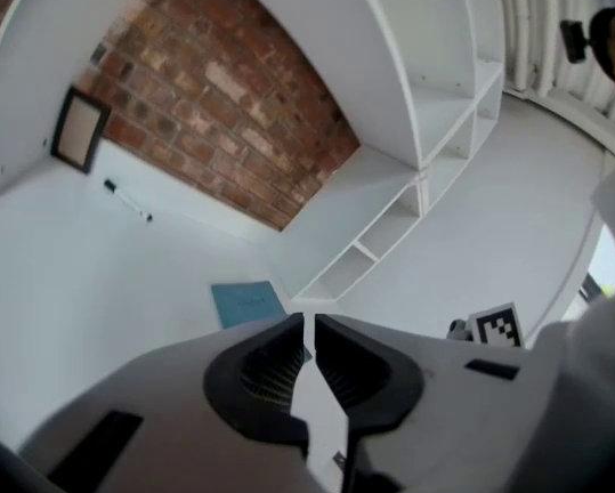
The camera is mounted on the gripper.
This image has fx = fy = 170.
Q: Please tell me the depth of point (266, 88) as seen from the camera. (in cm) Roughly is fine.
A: 34 cm
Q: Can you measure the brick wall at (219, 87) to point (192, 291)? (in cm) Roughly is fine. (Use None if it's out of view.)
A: 47 cm
